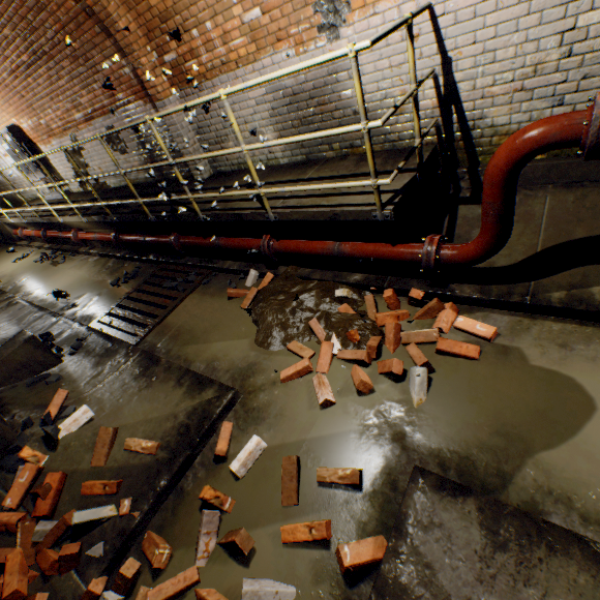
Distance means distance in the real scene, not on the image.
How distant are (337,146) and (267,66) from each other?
1272mm

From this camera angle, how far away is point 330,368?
3110 millimetres

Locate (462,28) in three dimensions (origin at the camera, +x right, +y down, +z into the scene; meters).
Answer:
(1.44, -2.40, 3.00)

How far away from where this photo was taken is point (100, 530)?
244cm

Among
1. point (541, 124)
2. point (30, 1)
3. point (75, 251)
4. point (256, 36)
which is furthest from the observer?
point (75, 251)

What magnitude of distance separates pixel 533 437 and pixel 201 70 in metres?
5.52

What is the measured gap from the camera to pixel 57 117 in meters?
7.08

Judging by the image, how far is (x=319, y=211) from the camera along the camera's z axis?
3.41m

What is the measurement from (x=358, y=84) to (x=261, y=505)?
3112mm

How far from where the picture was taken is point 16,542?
2.47m

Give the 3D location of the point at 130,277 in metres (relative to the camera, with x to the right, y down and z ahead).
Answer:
(-3.11, -0.41, 5.98)

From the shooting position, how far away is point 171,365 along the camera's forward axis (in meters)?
3.64

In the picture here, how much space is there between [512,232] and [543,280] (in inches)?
25.9

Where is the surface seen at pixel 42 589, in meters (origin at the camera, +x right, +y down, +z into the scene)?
(-1.80, 2.02, 2.24)

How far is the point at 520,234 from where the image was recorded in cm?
333

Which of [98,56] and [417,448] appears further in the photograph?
[98,56]

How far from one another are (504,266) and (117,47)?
20.0ft

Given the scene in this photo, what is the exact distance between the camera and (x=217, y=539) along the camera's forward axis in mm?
2287

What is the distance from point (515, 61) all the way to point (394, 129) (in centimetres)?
120

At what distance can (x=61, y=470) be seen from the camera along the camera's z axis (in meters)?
2.79

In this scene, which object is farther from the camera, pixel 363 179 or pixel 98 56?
pixel 98 56

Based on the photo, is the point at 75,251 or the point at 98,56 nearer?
the point at 98,56

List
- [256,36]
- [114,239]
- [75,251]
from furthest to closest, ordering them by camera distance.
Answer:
1. [75,251]
2. [114,239]
3. [256,36]
